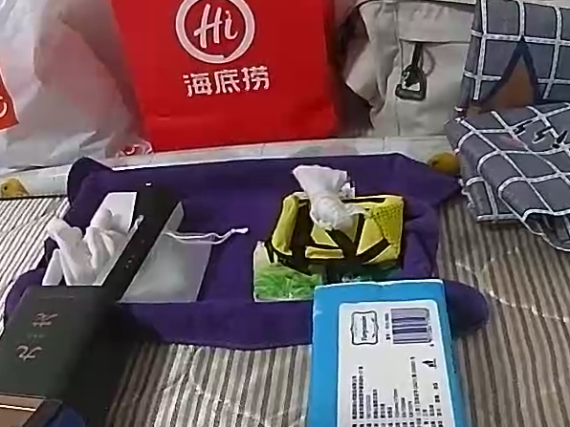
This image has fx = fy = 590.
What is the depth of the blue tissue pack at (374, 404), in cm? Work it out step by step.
True size: about 9.0 cm
Edges: (306, 408), (465, 400)
Size in the image = sqrt((465 - 306)^2 + (408 - 400)^2) = 159 px
Depth = focal length * true size / size in the image = 590 * 9.0 / 159 = 33.4 cm
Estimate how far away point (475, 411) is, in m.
0.380
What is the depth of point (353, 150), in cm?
58.7
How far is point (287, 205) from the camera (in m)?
0.481
